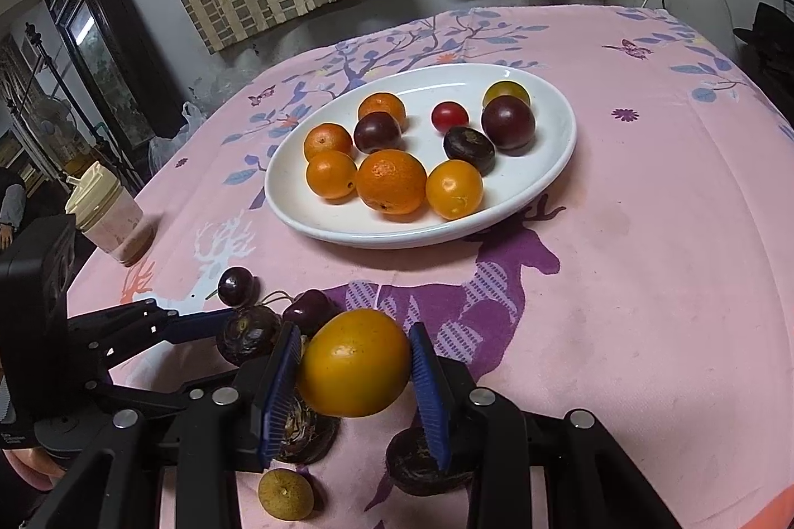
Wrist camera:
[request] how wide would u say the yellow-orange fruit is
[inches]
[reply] Around 1.4 inches
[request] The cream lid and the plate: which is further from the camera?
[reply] The cream lid
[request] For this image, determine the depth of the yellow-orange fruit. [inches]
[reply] Around 3.8 inches
